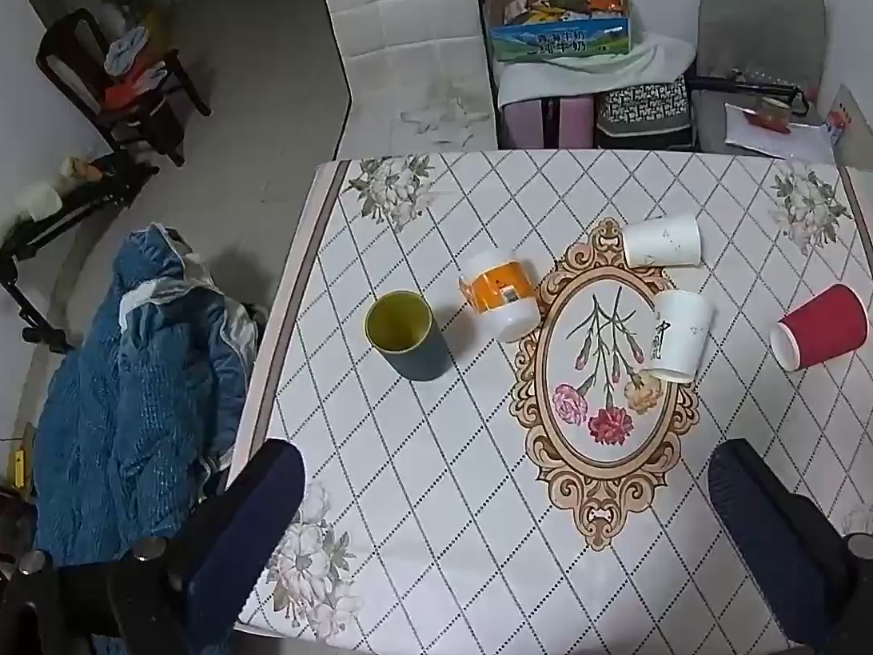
The image puts the red paper cup located at [828, 327] at a depth of 46.5 cm.
The estimated width of the orange-and-white cup located at [495, 284] is 6.8 cm.
Taking its longest dimension, the orange-and-white cup located at [495, 284] measures about 10.3 cm.
Measured from the camera, the closer of the blue cloth and the orange-and-white cup located at [495, 284] is the orange-and-white cup.
